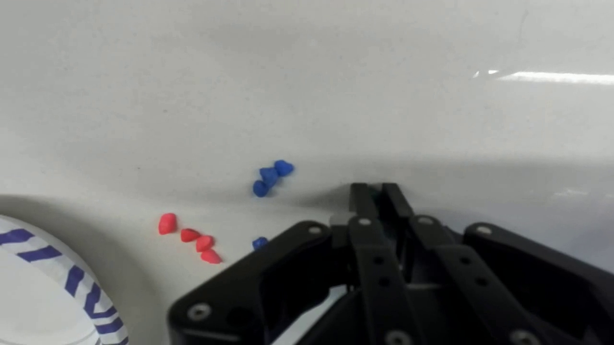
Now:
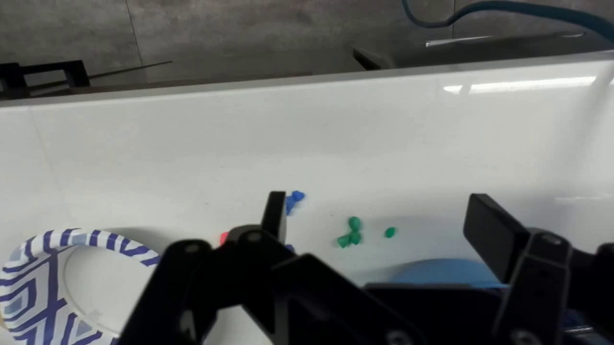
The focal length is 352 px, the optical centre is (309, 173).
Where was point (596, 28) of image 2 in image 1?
out of view
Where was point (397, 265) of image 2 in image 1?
hidden
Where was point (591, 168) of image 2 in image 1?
out of view
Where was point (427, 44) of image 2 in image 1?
out of view
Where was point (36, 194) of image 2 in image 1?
out of view
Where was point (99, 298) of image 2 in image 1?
out of view
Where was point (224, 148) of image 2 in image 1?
[171, 81]
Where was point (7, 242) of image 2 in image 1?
out of view
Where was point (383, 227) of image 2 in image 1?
hidden
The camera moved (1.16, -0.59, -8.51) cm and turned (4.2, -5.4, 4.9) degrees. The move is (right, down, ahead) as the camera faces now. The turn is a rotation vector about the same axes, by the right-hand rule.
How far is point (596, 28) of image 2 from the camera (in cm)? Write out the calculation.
Same point in image 1: out of view, so can't triangulate
Depth ≈ 22.8 cm
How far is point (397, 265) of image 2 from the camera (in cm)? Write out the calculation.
Same point in image 1: hidden, so can't triangulate
Depth ≈ 26.8 cm
